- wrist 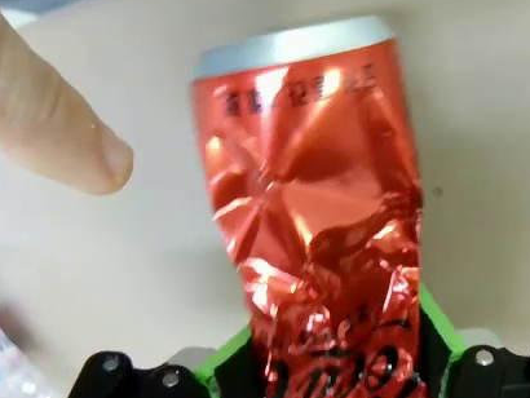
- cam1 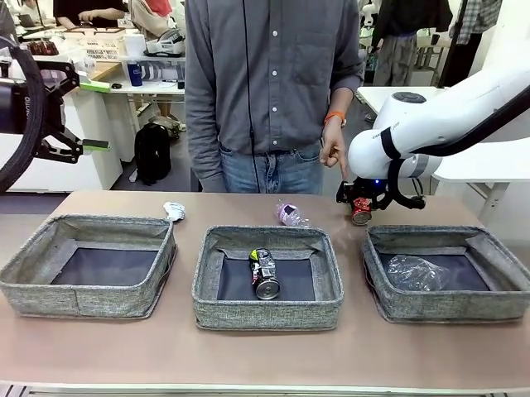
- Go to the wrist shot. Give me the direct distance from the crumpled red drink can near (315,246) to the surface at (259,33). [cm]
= 8.3
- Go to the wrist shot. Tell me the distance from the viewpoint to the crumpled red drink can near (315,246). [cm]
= 10.7
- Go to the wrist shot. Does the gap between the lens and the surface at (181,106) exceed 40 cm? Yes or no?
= no
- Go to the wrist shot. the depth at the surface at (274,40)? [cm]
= 10.2
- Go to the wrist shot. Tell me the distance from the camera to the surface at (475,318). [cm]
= 15.9
